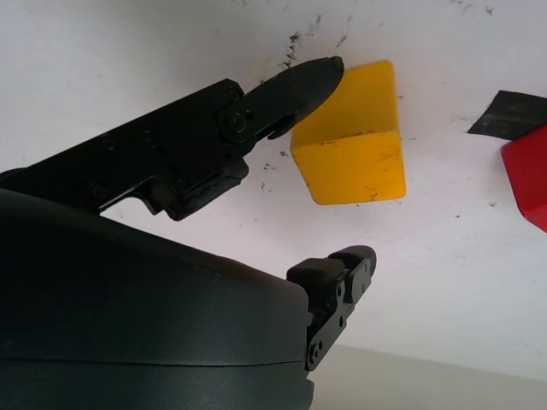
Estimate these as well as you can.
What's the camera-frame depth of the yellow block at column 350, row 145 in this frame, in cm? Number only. 13.9
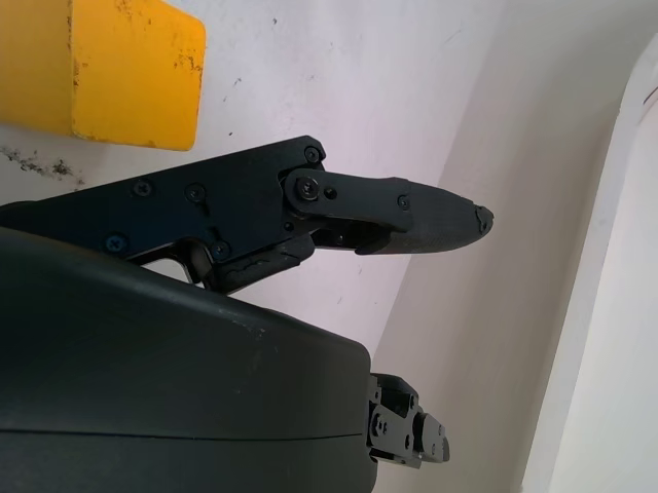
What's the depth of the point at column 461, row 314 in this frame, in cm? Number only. 71.2
